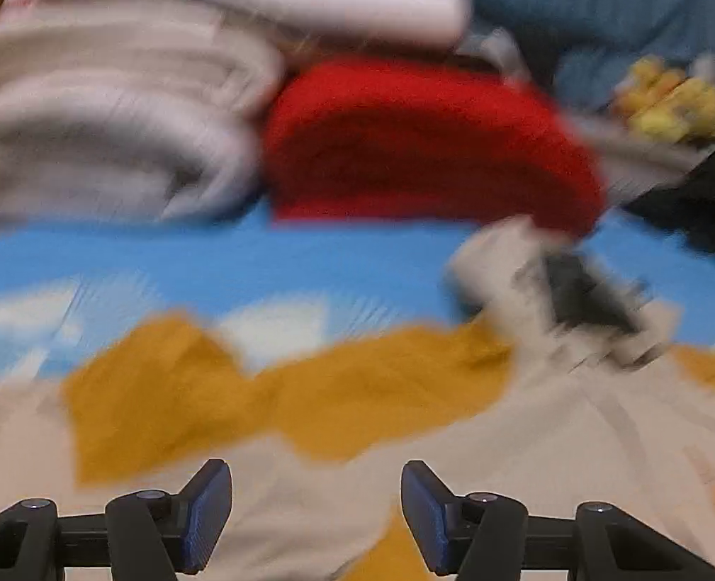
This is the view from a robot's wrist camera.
Tell me how far into the scene the hood @ <554, 289> sits, measured from the camera. In inches, please.
=> From the viewpoint of this photo, the hood @ <554, 289> is 21.3 inches away.
Between point <207, 351> and point <166, 184>, how much farther out is the latter? In inches, please.
=> Seen from the camera, point <166, 184> lies further off than point <207, 351> by about 15.2 inches.
How far back from the lens is point <401, 3>? In inches, please.
=> The depth of point <401, 3> is 30.7 inches.
What's the camera depth reading for point <268, 314>? In inches, please.
=> Point <268, 314> has a depth from the camera of 22.8 inches.
depth of point <48, 487>
In inches, please.
=> In camera coordinates, point <48, 487> has a depth of 12.7 inches.
Tell me how far it is between the hood @ <554, 289> and point <207, 351>. In inches, please.
=> The 3D distance between the hood @ <554, 289> and point <207, 351> comes to 14.4 inches.
Estimate how far from the lens point <10, 392> is. In inches, please.
=> From the lens, point <10, 392> is about 15.5 inches away.
Let me know the depth of point <641, 488>. In inches, please.
=> Point <641, 488> sits 13.9 inches from the camera.
